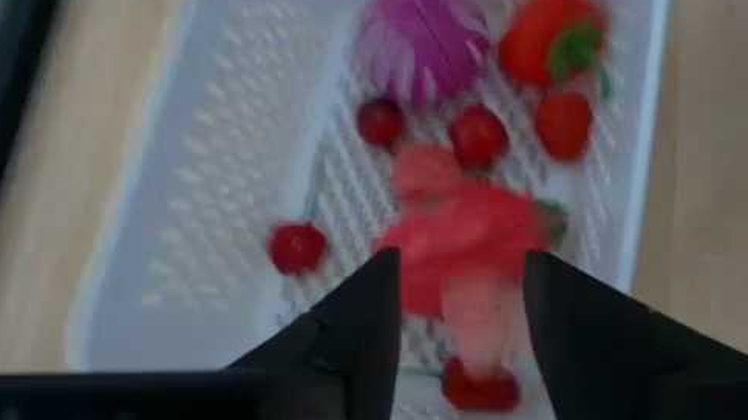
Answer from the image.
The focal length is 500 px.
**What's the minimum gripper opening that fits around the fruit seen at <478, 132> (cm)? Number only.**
2.2

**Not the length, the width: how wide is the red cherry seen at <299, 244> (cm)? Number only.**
2.4

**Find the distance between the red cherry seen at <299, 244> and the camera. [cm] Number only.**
21.3

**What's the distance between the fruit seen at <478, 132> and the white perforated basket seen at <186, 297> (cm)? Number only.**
13.4

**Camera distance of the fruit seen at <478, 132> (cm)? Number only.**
20.1

